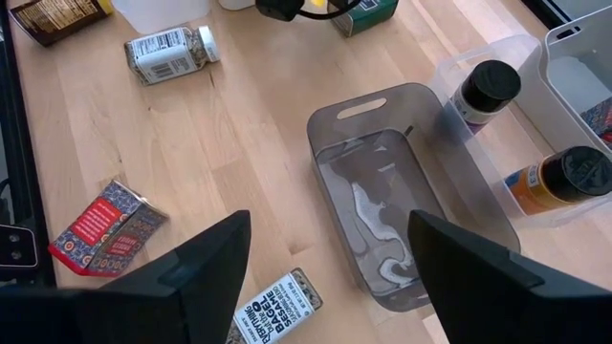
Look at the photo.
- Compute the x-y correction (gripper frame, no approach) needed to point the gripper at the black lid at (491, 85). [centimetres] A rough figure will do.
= right by 16 and up by 3
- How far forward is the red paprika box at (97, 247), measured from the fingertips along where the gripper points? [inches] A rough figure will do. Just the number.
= 5
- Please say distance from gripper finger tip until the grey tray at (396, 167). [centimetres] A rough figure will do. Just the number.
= 28
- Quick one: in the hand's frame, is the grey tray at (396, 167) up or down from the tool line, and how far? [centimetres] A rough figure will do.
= down by 7
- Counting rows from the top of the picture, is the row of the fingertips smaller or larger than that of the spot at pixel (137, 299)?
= smaller
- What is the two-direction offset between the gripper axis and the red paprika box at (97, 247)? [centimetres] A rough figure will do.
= left by 19 and down by 10
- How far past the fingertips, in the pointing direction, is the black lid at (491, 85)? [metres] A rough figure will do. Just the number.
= 0.19
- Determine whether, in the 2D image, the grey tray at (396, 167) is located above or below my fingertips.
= above
